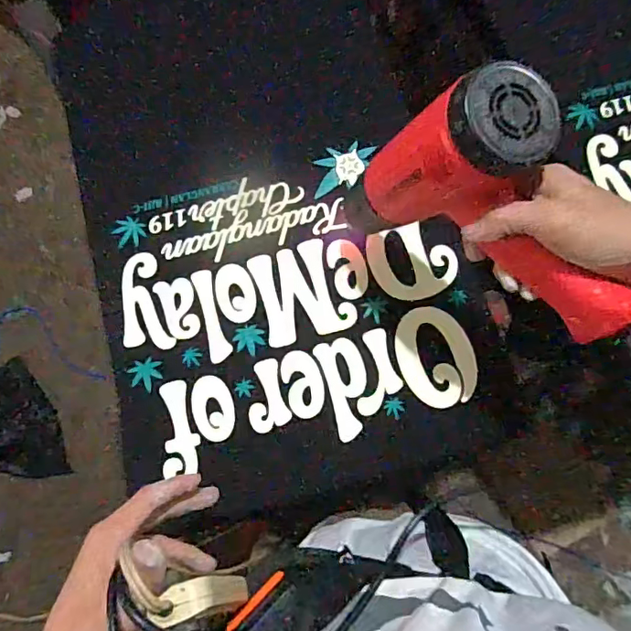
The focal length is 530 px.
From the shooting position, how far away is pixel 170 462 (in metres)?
0.529

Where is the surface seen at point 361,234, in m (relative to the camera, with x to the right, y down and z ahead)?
(0.051, -0.092, 0.593)

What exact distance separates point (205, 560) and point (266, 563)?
2.77 inches

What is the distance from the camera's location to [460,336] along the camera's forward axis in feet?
1.877

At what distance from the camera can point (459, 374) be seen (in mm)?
566

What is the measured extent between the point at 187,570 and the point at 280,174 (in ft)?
1.375

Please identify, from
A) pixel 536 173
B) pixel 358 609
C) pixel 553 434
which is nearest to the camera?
pixel 536 173

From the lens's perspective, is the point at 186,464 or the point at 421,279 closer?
the point at 186,464

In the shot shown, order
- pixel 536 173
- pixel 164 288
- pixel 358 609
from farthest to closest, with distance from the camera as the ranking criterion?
pixel 164 288 → pixel 358 609 → pixel 536 173

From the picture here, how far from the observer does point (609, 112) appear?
0.647 m

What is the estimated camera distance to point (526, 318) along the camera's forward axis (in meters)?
0.537

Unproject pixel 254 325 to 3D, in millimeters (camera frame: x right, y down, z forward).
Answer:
(-66, 10, 566)

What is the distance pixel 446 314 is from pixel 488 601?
26.8 cm

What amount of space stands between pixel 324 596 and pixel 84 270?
0.392 metres

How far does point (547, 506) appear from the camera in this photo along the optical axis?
0.516m

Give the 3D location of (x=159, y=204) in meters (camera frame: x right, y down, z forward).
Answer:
(-0.182, -0.130, 0.594)

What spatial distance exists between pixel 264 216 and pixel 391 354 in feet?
0.686

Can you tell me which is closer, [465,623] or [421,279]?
[465,623]

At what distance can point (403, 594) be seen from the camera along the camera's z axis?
0.428 meters

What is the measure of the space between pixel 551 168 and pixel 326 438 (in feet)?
1.059

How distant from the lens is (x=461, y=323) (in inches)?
22.68

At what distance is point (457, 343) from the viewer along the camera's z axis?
0.570m
